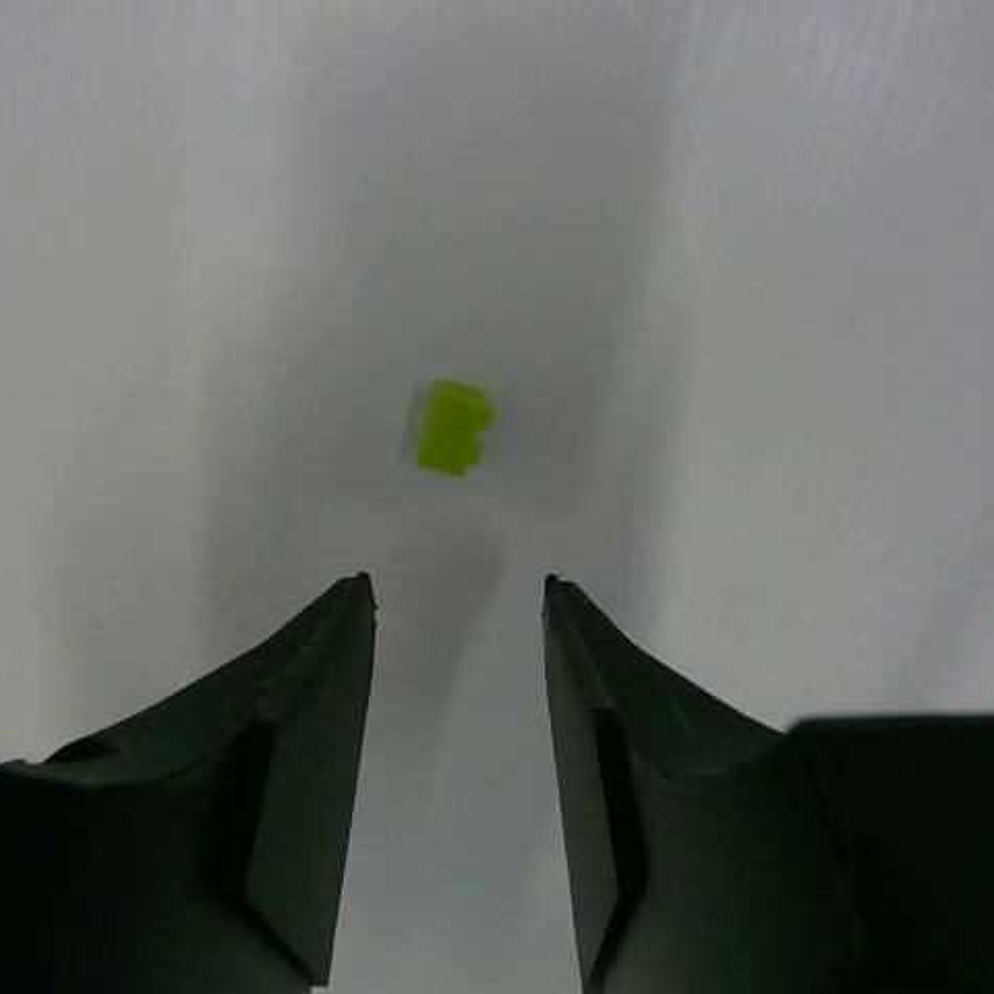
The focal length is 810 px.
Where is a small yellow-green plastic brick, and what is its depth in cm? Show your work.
Pixel: (458, 413)
Edge pixels: (445, 473), (465, 386)
Span in the image = √((465 − 445)² + (473 − 386)²) = 89 px
Real span ≈ 1.7 cm
Depth = focal length × real span / span in the image = 810 × 1.7 / 89 = 15.5 cm
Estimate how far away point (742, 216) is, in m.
0.14
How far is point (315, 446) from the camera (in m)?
0.16
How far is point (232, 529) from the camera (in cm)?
16.5
